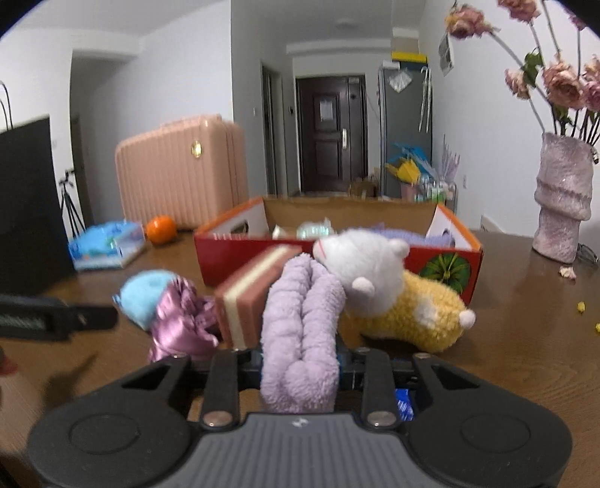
[request] Estimate how far from the lens point (290, 97) is. Tell me briefly.
[reply] I'd estimate 3.98 meters.
[request] Tell me how far into the scene point (163, 67) sits, measured from the camera. Tell me briefly.
[reply] Depth: 2.31 meters.
[request] Quick one: point (460, 329) or point (291, 72), which is farther out from the camera? Tell me briefly.
[reply] It would be point (291, 72).
[request] If you measured from the camera, would point (416, 307) or point (396, 125) be closer? Tell me briefly.
[reply] Point (416, 307).
[request] Camera distance of point (460, 184)? Tell me briefly.
[reply] It's roughly 1.66 meters from the lens.
[request] How far off is point (460, 329) from point (291, 72)? Tell me briefly.
[reply] Around 5.10 meters.
